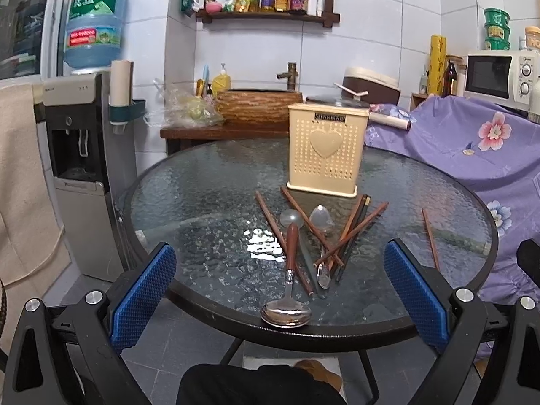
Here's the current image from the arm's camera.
Compared to 7 centimeters, is the cream perforated utensil holder located at (x=327, y=150) wider?
Yes
Say the depth of the wooden-handled metal spoon located at (x=288, y=289). (Unit: centimetres) Leave out the unit.
25.1
From where this photo was taken, how far away is the cream perforated utensil holder located at (x=327, y=150), in centimetres? Leave out the unit.
45.4
From where this photo was taken, how far away is the basket sink located at (x=258, y=106), in centimetres? Leave out the unit.
99.1
